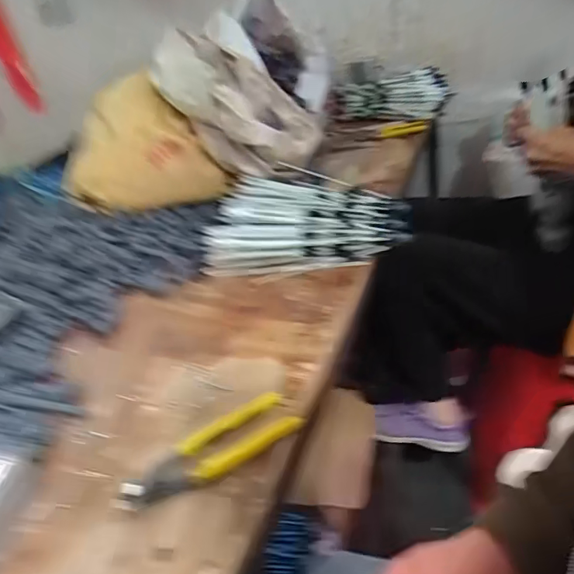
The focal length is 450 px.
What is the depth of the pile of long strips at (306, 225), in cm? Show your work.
Edge pixels: (203, 230), (408, 230)
Real size across the line of sight ≈ 33.1 cm
Size in the image = 408 - 203 = 205 px
Depth = focal length · real size / size in the image = 450 · 33.1 / 205 = 72.7 cm
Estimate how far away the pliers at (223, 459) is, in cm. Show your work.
Edge pixels: (119, 495), (284, 400)
Real size across the line of sight ≈ 17.4 cm
Size in the image = √((284 - 119)² + (495 - 400)²) = 190 px
Depth = focal length · real size / size in the image = 450 · 17.4 / 190 = 41.2 cm
